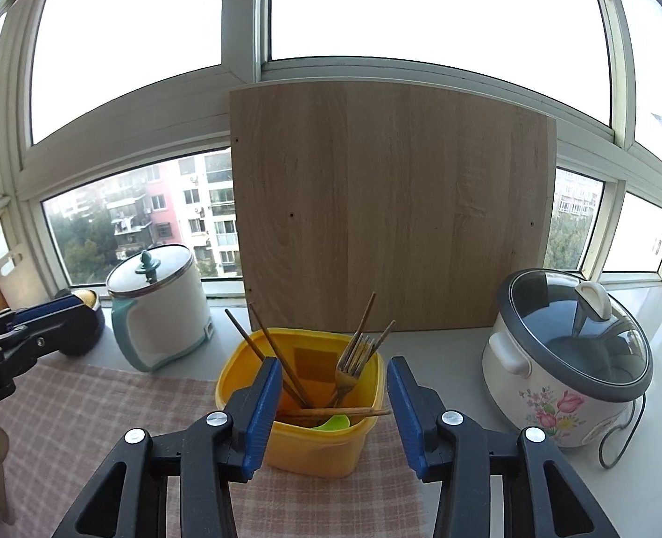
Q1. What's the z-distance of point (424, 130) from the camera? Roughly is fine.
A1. Depth: 15 inches.

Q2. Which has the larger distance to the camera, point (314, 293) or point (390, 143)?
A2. It would be point (314, 293).

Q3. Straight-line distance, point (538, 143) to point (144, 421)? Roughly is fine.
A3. My estimate is 31 inches.

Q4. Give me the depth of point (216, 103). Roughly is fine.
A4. I'd say 15 inches.

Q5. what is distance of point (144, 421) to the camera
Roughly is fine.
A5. Around 12 inches.

